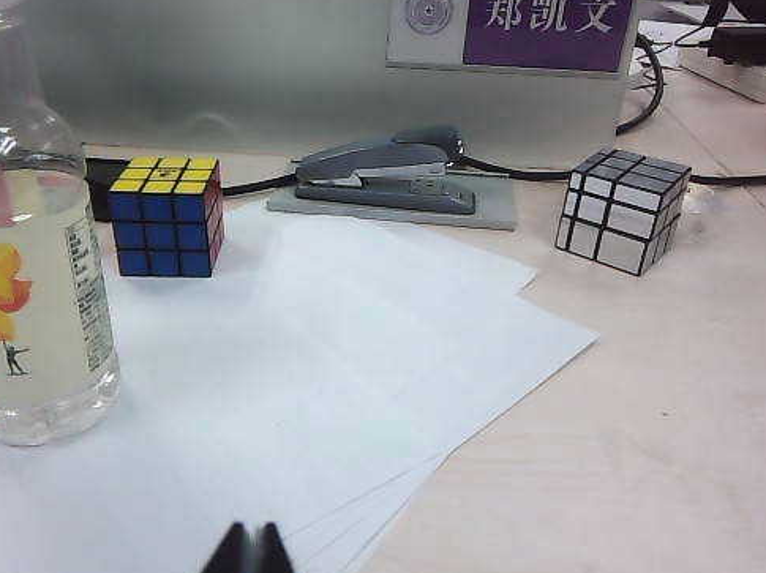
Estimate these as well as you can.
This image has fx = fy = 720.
What's the distance between the gripper's fingertips and the bottle? Report lengths in mm.
Answer: 207 mm.
My fingers vs the grey stapler: how far apart, left to right? Report lengths in mm.
Answer: Right: 50 mm.
How far must you still advance to be level with the grey stapler? Report lengths in mm.
Answer: 418 mm.
Is the coloured cube on the left or right of the gripper as seen in the photo?
Answer: Left.
how far forward along the approach axis is the coloured cube relative to the finger tips
Report lengths in mm.
Answer: 310 mm.
